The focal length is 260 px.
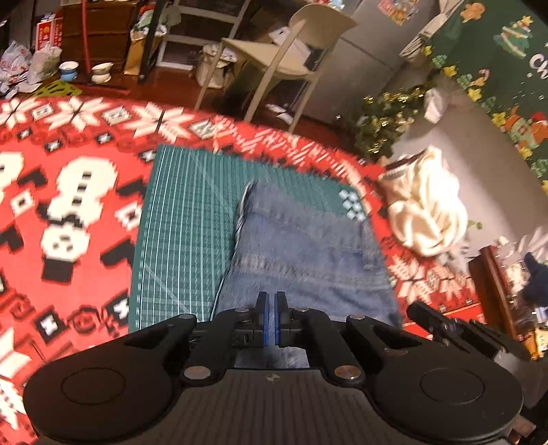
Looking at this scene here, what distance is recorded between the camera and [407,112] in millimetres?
1208

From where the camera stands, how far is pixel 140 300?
0.18 m

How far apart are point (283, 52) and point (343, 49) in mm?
719

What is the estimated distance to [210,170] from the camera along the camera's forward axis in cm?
28.0

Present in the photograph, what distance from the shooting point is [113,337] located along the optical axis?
6.00 inches

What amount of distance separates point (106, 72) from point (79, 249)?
58.15 inches

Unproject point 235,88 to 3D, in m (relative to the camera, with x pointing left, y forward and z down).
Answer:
(0.219, 1.264, -0.854)

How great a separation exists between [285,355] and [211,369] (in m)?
0.13

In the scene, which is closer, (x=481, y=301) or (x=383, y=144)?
(x=481, y=301)

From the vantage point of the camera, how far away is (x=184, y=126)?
1.006ft

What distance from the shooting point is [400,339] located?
0.08m

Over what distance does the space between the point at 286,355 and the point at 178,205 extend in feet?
0.56

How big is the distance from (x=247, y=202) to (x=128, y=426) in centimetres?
21.2

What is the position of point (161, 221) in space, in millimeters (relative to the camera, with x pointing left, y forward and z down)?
(104, 220, -15)

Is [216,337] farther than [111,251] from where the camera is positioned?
No

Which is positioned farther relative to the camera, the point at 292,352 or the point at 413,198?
the point at 413,198

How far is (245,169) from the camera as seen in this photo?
30.7 centimetres

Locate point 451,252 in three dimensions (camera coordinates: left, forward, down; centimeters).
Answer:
(-33.1, 38.8, 2.7)

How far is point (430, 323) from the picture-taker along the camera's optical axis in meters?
0.19

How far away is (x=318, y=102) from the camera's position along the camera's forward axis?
1460 mm

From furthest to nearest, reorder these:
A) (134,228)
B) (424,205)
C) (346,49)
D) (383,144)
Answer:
(383,144), (346,49), (424,205), (134,228)

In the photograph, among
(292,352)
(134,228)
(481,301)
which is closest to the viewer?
(292,352)

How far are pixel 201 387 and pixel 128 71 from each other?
5.574ft
